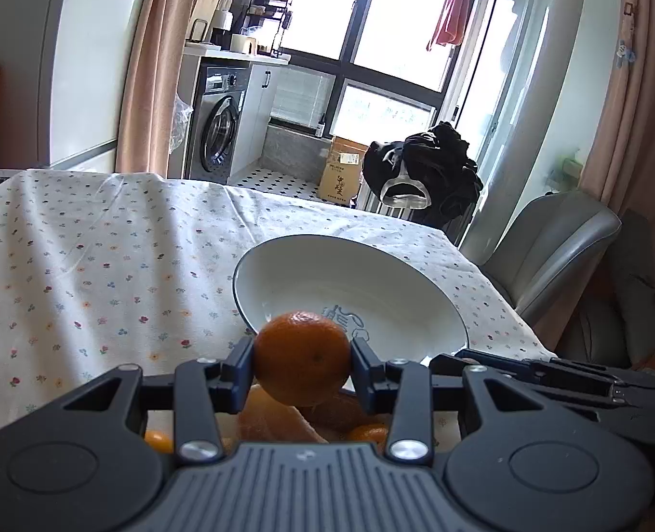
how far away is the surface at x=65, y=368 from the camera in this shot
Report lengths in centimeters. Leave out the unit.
18.2
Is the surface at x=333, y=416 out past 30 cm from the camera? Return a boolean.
false
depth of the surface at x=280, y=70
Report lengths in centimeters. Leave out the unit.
248.7
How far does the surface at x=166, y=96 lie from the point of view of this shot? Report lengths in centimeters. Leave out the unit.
108.5
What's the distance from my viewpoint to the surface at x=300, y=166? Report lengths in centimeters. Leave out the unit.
281.8
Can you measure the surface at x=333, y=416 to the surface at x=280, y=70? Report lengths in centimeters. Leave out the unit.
281.4
